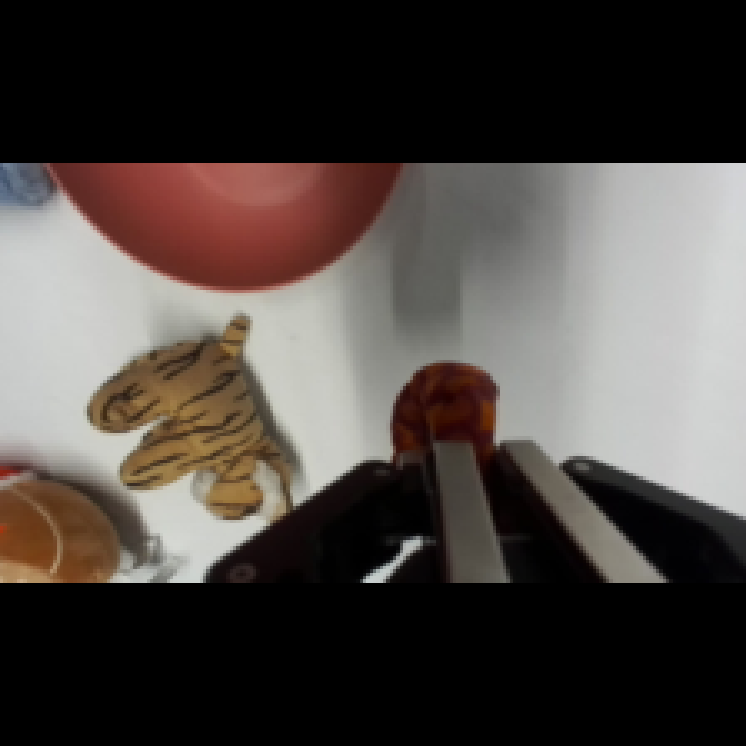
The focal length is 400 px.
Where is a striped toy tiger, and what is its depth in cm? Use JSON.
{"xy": [188, 417], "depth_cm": 23.0}
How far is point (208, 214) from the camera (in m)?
0.228
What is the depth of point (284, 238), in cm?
22.3
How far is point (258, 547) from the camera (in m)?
0.084
